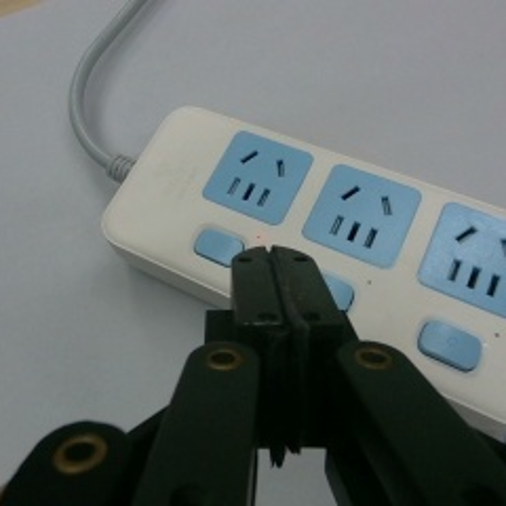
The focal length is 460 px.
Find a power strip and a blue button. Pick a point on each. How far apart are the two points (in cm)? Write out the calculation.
Power strip: at (456, 277), depth ≈ 15.3 cm
Blue button: at (448, 342), depth ≈ 14.3 cm
Offset across the image ≈ 2.1 cm
Depth offset = 15.3 - 14.3 = 1.0 cm
Distance = √(offset across the image² + depth offset²) = √(2.1² + 1.0²) = 2.3 cm
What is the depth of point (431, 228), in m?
0.160
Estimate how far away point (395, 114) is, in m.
0.216
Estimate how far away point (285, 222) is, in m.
0.169
